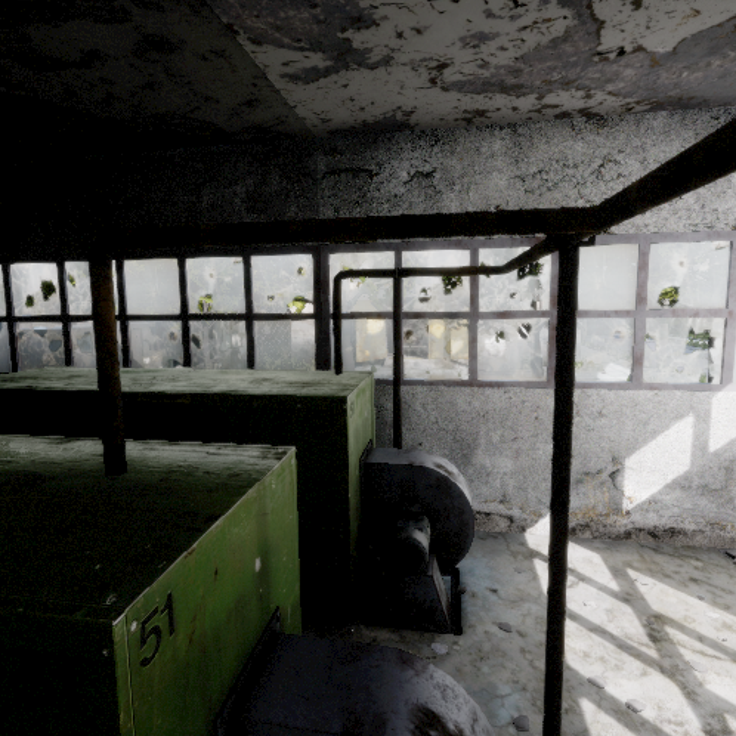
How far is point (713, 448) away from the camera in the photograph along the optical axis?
7721 mm

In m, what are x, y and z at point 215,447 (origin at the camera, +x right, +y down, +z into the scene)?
(-1.18, 0.61, 3.65)

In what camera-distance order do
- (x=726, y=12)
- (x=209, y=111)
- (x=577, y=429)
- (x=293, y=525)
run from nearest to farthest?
(x=293, y=525) → (x=726, y=12) → (x=209, y=111) → (x=577, y=429)

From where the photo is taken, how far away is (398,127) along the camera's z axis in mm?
7638

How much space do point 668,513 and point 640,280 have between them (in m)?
3.89

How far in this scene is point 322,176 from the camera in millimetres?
8118

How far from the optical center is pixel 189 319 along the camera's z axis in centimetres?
895

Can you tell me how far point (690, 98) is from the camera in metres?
6.70

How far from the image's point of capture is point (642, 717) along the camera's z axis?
4.77 m

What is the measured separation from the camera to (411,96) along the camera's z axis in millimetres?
6471

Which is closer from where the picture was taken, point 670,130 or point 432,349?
point 670,130

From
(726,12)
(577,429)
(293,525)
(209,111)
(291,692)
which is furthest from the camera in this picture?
(577,429)

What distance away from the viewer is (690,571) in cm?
726

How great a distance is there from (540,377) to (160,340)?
558 inches

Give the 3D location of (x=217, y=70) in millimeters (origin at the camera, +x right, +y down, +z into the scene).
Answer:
(-1819, -3615, 5620)

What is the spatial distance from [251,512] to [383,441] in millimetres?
5874

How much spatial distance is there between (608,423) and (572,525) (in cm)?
188

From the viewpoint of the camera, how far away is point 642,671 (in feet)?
17.5

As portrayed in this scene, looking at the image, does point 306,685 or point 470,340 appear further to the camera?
point 470,340

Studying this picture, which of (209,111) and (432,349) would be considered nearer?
(209,111)

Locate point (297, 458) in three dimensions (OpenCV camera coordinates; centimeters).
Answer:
(-85, 109, 573)

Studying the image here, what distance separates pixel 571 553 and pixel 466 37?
294 inches

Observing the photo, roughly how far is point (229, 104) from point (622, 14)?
4913 mm
